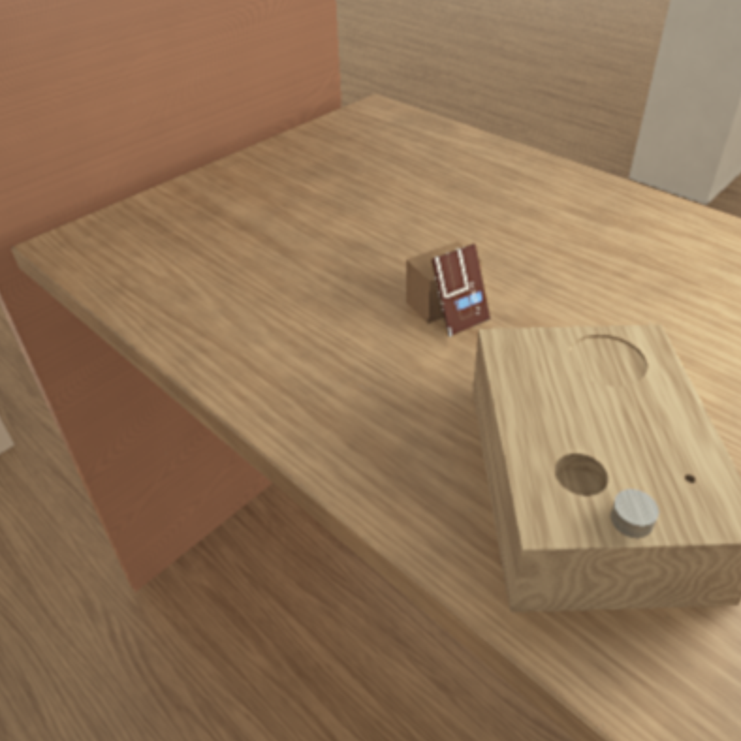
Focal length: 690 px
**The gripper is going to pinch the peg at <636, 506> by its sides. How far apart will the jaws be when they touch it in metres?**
0.024 m

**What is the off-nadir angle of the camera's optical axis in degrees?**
46°

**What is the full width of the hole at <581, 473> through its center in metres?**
0.032 m

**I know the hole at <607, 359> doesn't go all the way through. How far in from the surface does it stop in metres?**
0.003 m

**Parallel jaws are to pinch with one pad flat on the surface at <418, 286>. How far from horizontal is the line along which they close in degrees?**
1°

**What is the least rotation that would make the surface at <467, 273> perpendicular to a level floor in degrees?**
25°

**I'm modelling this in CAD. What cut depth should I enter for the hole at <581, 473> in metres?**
0.016 m

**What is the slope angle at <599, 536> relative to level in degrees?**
1°

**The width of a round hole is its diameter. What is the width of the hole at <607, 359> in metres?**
0.055 m

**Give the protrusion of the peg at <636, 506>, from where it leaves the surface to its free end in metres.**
0.012 m

